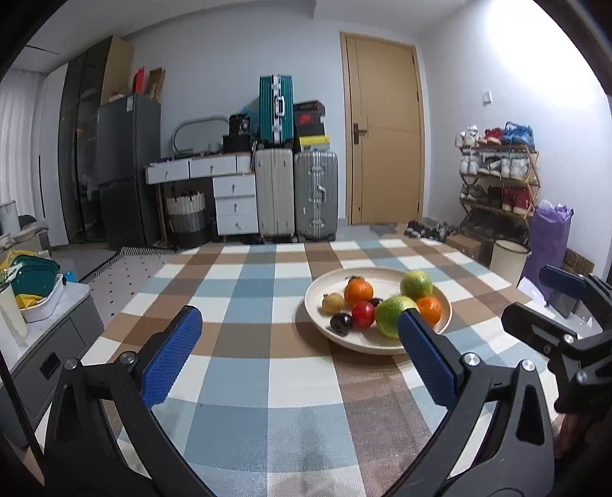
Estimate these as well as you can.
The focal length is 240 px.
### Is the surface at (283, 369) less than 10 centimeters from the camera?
No

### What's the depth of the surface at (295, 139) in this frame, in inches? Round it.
I'd say 72 inches.

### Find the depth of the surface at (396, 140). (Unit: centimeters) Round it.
Looks like 222 centimeters.

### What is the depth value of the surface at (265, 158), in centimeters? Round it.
172 centimeters or so.

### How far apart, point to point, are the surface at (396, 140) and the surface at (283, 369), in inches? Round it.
About 101 inches, straight-line.

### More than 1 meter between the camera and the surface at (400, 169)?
Yes

